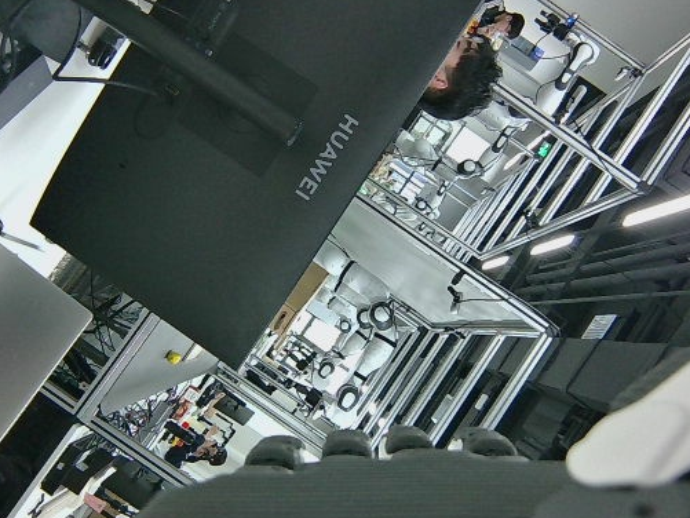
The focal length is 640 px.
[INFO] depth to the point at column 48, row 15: 29 in
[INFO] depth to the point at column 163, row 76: 30 in
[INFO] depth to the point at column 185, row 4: 29 in
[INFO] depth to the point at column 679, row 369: 4 in
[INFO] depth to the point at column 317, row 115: 29 in
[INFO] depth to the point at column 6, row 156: 33 in
